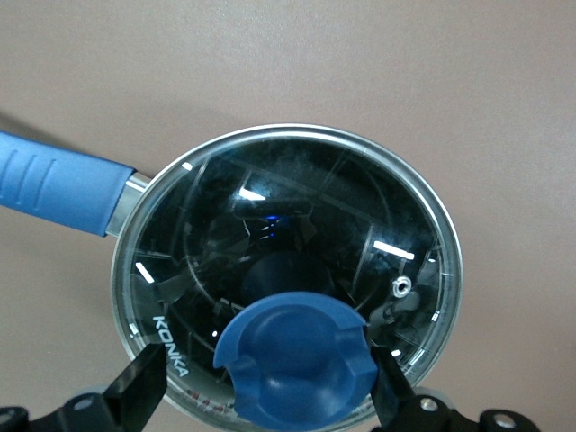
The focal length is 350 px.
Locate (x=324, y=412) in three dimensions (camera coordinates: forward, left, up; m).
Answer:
(0.129, -0.013, -0.072)

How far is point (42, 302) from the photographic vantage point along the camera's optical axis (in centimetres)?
25.9

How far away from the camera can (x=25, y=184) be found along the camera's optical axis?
15.1 cm

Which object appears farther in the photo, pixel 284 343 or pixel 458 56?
pixel 458 56

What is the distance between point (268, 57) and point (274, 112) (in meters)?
0.03

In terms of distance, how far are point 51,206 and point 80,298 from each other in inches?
5.09

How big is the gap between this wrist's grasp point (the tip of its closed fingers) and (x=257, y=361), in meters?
0.04

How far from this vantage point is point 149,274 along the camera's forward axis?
0.550 ft

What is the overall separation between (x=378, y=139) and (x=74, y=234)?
222mm

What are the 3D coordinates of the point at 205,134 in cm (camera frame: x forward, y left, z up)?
(22.9, 5.6, 5.6)

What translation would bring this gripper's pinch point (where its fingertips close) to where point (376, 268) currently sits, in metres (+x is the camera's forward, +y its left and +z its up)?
(0.007, -0.052, 0.038)

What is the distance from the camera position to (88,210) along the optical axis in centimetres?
16.5

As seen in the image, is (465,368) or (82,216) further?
(465,368)

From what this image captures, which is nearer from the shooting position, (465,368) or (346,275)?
(346,275)

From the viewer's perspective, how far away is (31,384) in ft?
0.91

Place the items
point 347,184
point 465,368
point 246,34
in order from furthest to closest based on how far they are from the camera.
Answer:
point 465,368, point 246,34, point 347,184

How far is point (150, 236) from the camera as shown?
16.2cm

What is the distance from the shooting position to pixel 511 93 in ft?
0.76

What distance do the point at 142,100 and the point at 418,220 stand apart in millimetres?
182

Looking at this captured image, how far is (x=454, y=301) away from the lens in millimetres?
174

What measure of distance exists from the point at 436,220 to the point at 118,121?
0.20 m

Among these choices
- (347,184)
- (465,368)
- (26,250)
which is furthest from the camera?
(465,368)

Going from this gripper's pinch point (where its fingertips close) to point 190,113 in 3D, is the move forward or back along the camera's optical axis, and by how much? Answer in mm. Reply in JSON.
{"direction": "forward", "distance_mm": 61}

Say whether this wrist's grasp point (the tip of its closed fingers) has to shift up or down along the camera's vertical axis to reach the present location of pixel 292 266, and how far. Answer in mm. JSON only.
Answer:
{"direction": "up", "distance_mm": 42}

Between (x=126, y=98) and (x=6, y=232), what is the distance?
12.9 centimetres

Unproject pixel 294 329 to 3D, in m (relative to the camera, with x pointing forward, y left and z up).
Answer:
(0.128, -0.001, -0.040)

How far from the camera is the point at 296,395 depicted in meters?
0.13
